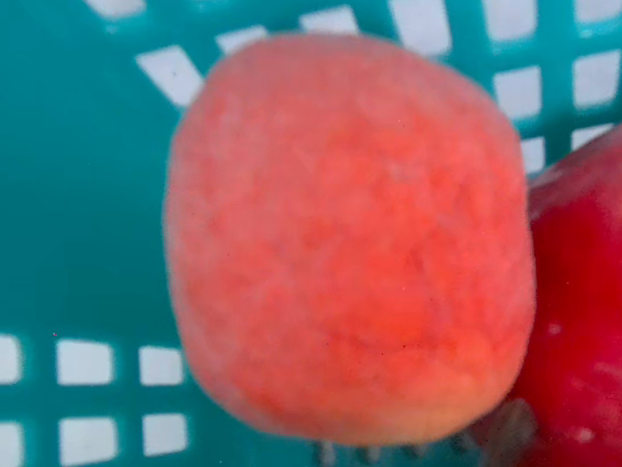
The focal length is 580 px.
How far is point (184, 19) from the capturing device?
3.28 inches

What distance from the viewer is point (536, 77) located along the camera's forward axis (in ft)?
0.285

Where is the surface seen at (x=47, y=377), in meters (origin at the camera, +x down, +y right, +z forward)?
(0.020, -0.036, 0.094)

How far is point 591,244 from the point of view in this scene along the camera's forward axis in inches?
2.42

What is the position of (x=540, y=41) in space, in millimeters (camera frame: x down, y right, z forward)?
(-24, 31, 79)

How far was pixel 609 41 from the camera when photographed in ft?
0.253

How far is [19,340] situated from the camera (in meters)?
0.092

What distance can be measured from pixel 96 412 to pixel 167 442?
0.016 meters

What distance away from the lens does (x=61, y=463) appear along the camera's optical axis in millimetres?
93

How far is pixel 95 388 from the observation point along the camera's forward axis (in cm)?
9.9

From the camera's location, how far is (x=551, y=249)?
0.217 feet

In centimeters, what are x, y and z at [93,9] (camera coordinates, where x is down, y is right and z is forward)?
(-2.5, -2.5, 8.6)

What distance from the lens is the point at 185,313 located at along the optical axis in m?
0.061
